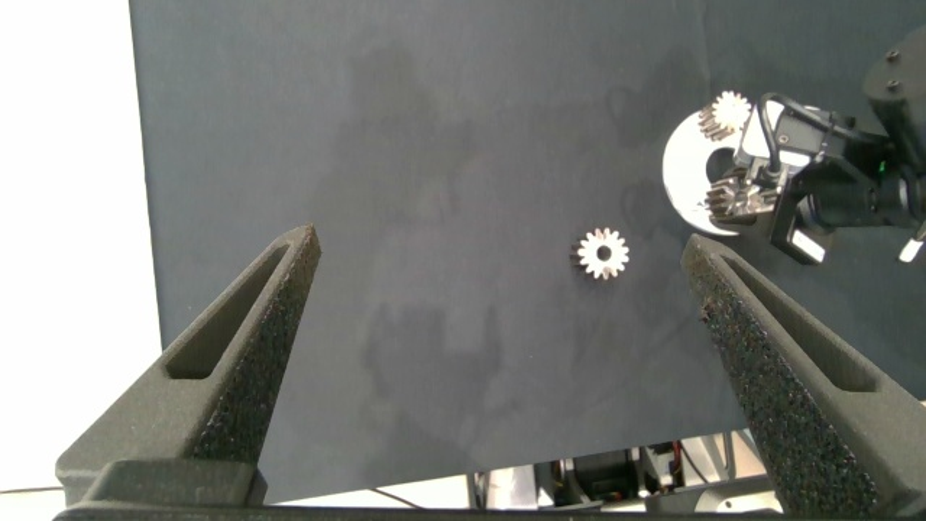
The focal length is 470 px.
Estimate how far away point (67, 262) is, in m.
0.445
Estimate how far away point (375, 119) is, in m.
0.480
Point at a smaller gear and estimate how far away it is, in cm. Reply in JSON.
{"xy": [602, 252], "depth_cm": 46.9}
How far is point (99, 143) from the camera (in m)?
0.455
